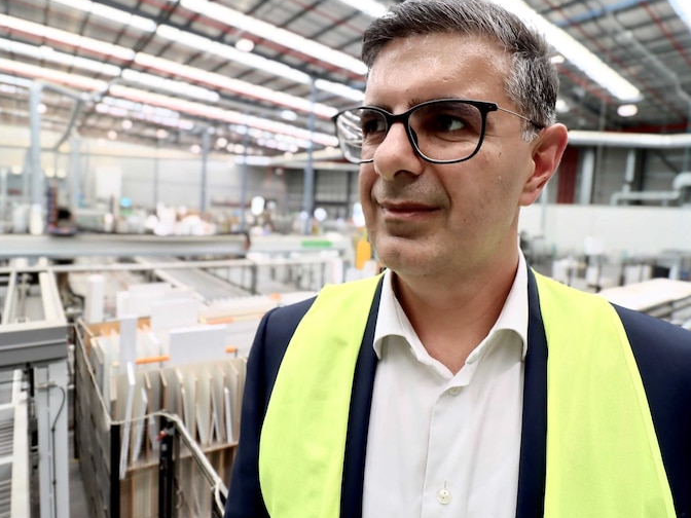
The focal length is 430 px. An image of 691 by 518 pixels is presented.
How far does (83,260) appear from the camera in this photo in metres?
8.95

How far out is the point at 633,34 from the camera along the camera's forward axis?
6.30 m

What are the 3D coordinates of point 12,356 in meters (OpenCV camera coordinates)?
(-1.14, 0.33, 1.55)

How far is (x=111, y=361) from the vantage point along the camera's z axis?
2.37 m

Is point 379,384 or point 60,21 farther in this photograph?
point 60,21

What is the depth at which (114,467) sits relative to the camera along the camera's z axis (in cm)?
188

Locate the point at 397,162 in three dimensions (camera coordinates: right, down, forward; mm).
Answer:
(85, -156, 685)

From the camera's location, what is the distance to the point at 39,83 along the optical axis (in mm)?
4392

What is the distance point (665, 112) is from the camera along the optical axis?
1061cm

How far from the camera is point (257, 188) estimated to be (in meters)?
24.3

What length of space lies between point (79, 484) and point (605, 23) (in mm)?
8022

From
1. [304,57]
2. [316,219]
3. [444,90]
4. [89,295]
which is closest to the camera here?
[444,90]

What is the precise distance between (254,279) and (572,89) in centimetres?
745

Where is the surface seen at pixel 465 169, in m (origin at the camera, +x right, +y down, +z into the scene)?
(0.19, -0.15, 0.68)

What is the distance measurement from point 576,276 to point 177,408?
741 cm

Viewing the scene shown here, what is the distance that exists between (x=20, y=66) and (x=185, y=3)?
587 centimetres

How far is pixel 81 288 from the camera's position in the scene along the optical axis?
5.64 meters

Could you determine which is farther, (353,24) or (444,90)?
(353,24)

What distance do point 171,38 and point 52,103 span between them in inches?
346

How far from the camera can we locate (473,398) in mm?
768

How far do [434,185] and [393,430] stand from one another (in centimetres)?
45

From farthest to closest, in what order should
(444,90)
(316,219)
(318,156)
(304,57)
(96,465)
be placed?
(318,156) > (316,219) > (304,57) > (96,465) > (444,90)
